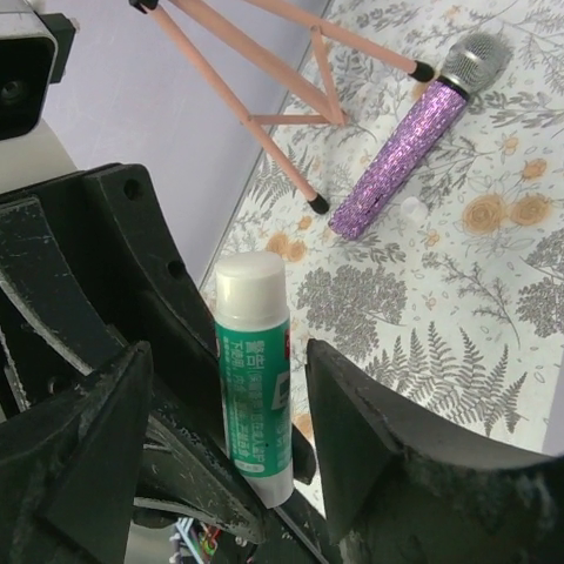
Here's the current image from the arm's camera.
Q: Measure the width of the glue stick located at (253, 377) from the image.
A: About 0.7 in.
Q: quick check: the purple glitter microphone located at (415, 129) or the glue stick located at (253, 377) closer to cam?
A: The glue stick, it seems.
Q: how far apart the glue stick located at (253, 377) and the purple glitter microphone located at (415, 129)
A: I'd say 18.2 in.
